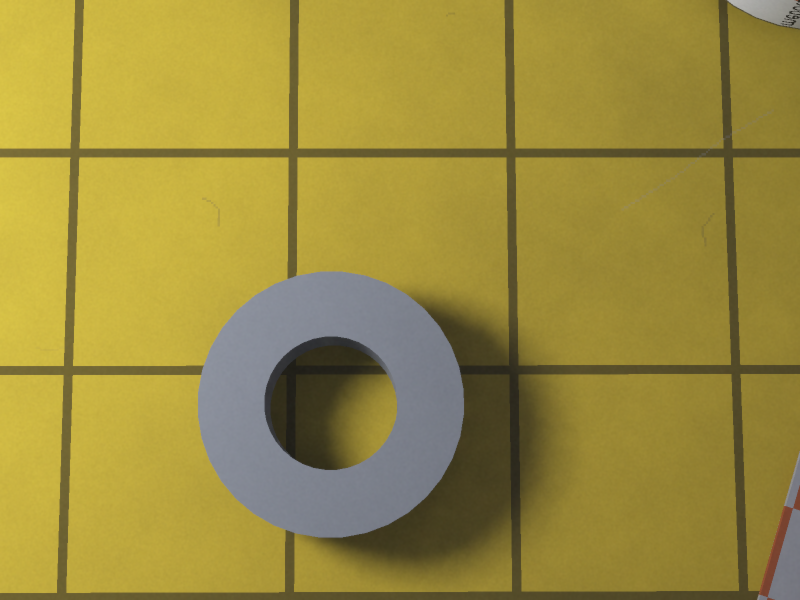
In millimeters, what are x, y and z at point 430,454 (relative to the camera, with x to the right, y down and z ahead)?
(7, 37, 350)

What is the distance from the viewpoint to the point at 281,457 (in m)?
0.35

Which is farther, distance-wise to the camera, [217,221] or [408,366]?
[217,221]

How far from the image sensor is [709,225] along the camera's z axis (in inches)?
14.86

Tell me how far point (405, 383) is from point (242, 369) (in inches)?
1.54

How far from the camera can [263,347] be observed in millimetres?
353

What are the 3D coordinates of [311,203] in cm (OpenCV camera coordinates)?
(-2.3, -2.5, 37.8)

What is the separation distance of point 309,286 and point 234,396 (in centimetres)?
3.2

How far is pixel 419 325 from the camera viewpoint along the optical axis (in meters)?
0.35

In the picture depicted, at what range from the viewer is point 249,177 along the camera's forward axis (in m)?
0.38

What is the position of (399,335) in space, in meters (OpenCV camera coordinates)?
(0.000, 0.009, 0.354)

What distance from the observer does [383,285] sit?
355 millimetres

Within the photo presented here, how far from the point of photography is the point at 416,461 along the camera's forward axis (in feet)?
1.15

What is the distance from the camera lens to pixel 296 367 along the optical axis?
37.1cm

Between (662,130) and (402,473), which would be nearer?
(402,473)

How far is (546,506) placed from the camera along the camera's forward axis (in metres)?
0.37

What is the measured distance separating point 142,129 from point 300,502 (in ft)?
0.35

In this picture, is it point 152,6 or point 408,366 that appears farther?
point 152,6

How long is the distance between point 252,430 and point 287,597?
0.04 metres

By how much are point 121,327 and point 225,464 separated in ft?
0.16

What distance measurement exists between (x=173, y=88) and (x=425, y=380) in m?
0.10
